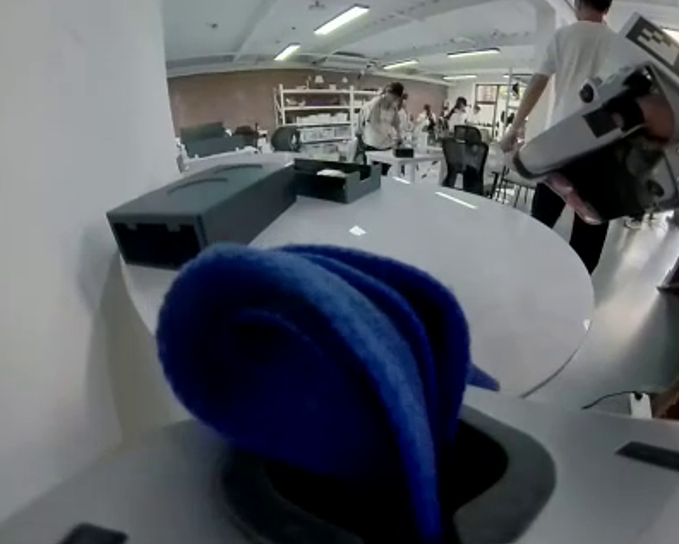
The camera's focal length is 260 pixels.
* **camera-to-spot at (333, 393) distance:** 2.7 inches
* **camera-to-spot at (280, 157) distance:** 36.9 inches
* **the spot at (499, 285) depth:** 8.6 inches
* **sensor-to-spot at (556, 155) distance:** 5.2 inches
